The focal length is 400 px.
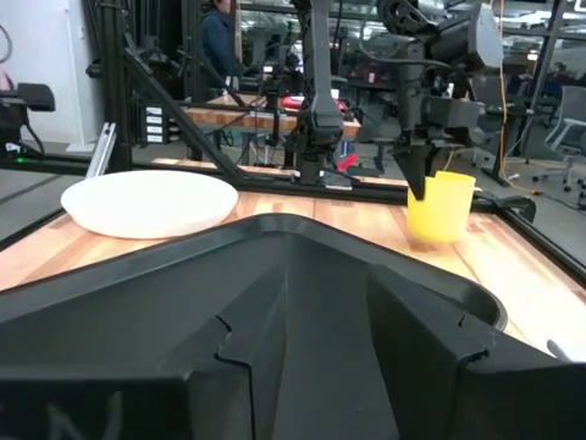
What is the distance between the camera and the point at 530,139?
14.407 feet

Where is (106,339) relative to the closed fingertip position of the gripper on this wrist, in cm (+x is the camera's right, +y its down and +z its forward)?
(-17.4, 8.6, 23.8)

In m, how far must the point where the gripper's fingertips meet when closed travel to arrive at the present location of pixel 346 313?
0.312

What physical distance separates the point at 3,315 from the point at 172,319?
0.149 metres

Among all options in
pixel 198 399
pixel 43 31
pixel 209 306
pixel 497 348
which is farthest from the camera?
pixel 43 31

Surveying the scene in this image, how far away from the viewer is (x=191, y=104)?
1929 mm

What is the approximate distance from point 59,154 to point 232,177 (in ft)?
1.176

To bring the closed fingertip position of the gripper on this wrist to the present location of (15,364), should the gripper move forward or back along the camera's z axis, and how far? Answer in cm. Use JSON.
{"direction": "forward", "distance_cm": 20.2}

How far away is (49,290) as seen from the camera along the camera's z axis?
0.390m

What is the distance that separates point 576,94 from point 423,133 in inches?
169.27

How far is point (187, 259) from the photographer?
0.494 meters

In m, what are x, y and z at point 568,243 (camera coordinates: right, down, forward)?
(1.972, 0.169, 2.787)

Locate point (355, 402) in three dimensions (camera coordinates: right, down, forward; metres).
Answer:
(0.048, 0.139, 0.301)

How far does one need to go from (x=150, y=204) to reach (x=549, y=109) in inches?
192.25

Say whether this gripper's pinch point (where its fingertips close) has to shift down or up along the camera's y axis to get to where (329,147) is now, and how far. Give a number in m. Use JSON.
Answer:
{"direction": "up", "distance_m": 0.155}

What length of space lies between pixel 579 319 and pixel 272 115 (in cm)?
144.7

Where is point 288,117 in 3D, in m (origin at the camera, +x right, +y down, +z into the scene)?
(-0.018, -0.446, 1.731)

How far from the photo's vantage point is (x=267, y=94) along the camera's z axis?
1774mm

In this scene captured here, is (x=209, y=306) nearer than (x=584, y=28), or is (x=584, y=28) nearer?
(x=209, y=306)

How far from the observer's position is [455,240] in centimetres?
61.6

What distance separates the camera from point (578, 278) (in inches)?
20.47

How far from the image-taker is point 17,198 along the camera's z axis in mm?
2715

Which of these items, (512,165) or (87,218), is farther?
(512,165)

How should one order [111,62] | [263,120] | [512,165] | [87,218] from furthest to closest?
[512,165] → [263,120] → [111,62] → [87,218]

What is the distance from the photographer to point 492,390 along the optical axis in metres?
0.052

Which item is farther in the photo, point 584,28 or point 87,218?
point 584,28

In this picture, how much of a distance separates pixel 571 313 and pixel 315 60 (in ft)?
1.777
